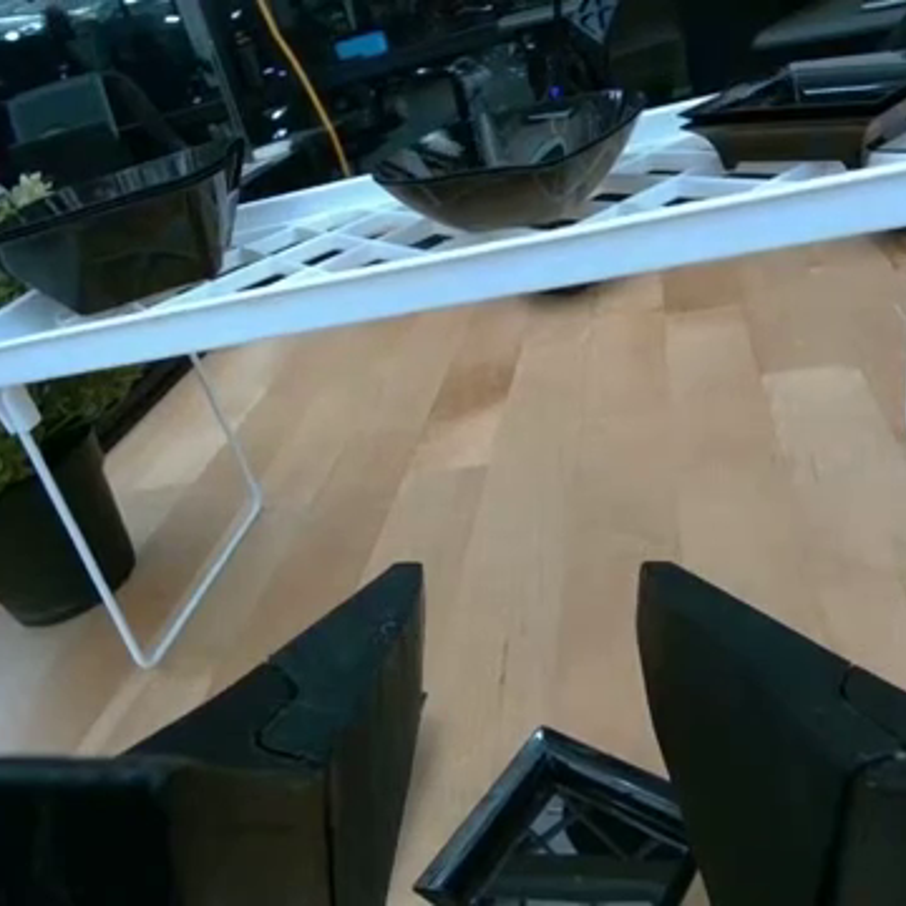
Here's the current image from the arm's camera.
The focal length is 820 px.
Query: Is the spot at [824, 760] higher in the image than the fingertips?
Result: No
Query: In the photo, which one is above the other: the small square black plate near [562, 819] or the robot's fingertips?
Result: The robot's fingertips
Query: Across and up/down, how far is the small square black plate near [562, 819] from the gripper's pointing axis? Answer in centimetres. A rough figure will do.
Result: Right 2cm, down 12cm
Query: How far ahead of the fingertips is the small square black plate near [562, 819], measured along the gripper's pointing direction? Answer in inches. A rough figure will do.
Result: 3in
